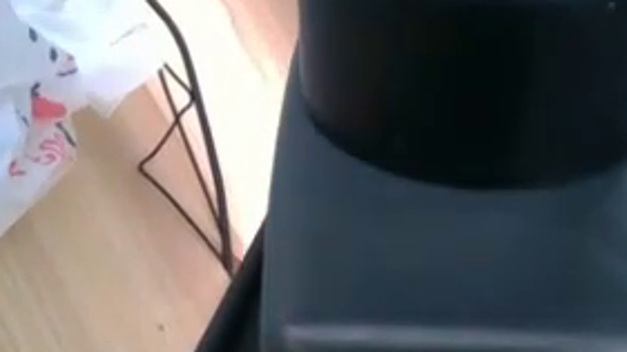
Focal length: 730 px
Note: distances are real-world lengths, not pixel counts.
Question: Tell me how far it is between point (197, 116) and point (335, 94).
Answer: 51.3 centimetres

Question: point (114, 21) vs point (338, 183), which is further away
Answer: point (114, 21)

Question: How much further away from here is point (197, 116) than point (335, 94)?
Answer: 50.4 centimetres

